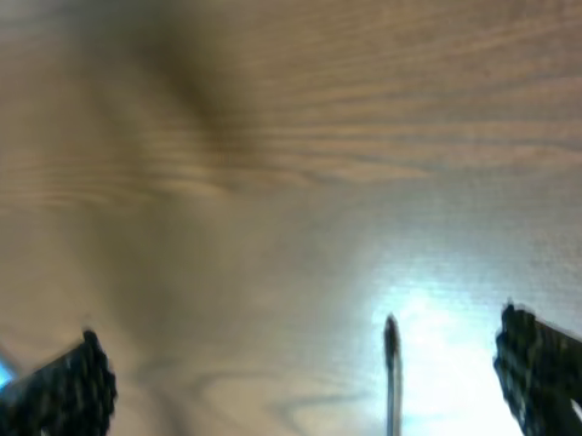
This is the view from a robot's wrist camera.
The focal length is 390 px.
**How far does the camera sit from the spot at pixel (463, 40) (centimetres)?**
The spot at pixel (463, 40) sits about 24.9 centimetres away.

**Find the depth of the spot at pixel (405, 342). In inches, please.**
I'd say 12.0 inches.

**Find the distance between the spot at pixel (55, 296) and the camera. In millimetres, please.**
Close to 532 millimetres.

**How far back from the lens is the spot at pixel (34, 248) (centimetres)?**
Close to 53.6 centimetres.

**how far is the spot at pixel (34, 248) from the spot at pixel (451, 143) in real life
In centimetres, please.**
They're about 54.3 centimetres apart.

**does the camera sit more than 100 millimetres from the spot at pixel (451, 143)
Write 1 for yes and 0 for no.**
1

